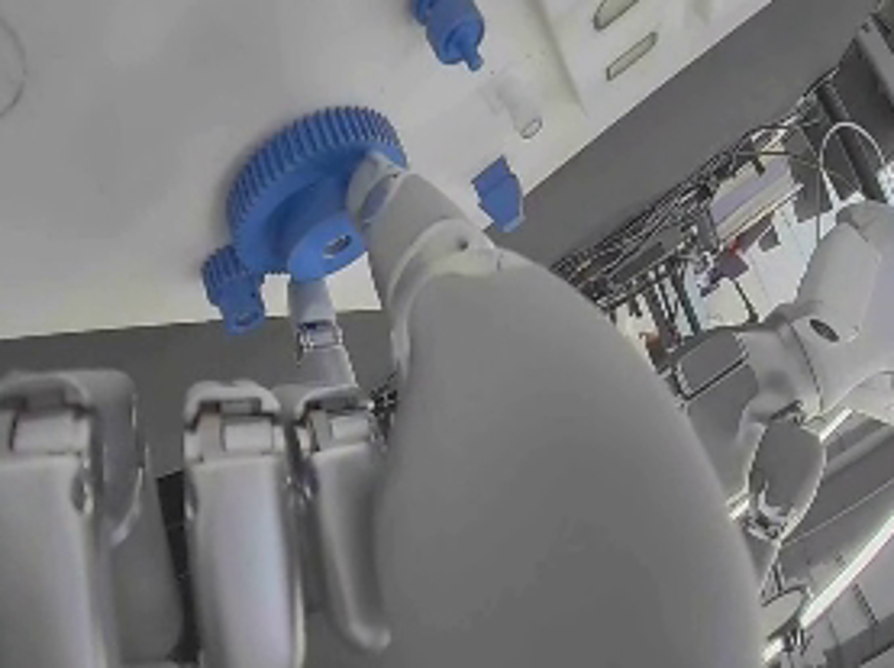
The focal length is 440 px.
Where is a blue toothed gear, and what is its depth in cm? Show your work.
Pixel: (285, 208)
Edge pixels: (270, 273), (350, 108)
Apparent size = √((350 − 270)² + (273 − 108)²) = 183 px
Physical size ≈ 5.1 cm
Distance = focal length × physical size / apparent size = 440 × 5.1 / 183 = 12.3 cm
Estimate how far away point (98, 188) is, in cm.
8.8
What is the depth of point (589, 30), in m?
0.126
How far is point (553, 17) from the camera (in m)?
0.114
